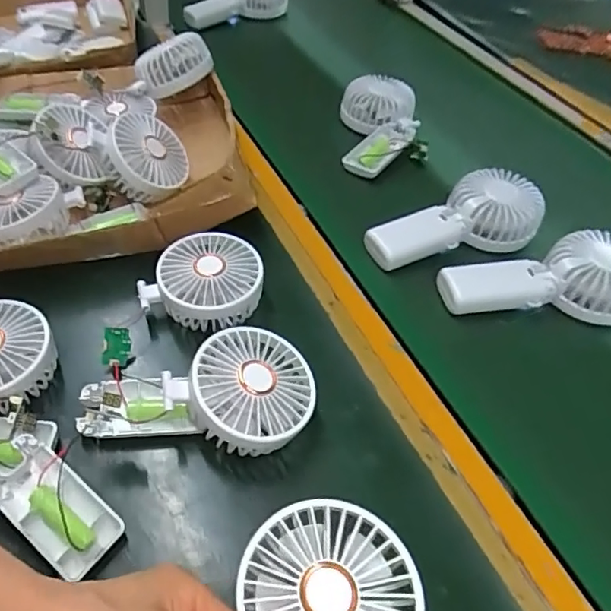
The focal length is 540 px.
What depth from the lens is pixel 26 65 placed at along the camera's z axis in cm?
63.4

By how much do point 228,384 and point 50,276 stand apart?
0.25m

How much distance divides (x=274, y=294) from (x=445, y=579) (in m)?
0.29

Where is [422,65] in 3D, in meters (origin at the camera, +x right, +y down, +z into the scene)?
(0.190, -0.403, 0.935)

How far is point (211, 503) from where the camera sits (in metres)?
0.36

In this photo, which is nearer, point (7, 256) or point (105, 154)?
point (7, 256)

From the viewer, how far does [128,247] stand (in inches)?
18.85

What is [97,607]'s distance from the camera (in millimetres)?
234

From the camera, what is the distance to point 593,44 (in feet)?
3.10

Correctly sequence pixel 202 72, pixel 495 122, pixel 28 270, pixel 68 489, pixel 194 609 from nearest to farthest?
1. pixel 194 609
2. pixel 68 489
3. pixel 28 270
4. pixel 202 72
5. pixel 495 122

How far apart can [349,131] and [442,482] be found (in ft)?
1.54

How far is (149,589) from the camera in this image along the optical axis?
0.838 ft

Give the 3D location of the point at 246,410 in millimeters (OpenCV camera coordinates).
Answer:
(-41, 71, 363)

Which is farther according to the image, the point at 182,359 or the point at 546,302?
the point at 546,302

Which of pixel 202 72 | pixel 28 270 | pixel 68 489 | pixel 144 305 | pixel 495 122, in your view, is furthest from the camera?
pixel 495 122

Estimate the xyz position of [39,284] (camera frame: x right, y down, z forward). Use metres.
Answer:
(-0.255, -0.020, 0.485)

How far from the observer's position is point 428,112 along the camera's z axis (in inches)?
39.50

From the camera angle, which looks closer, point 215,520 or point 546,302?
point 215,520

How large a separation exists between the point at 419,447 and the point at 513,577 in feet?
0.31

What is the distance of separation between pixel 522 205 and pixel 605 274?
9.9 centimetres

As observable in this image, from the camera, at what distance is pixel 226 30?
2.900ft

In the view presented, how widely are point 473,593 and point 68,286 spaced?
412 millimetres

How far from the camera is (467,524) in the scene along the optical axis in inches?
14.25
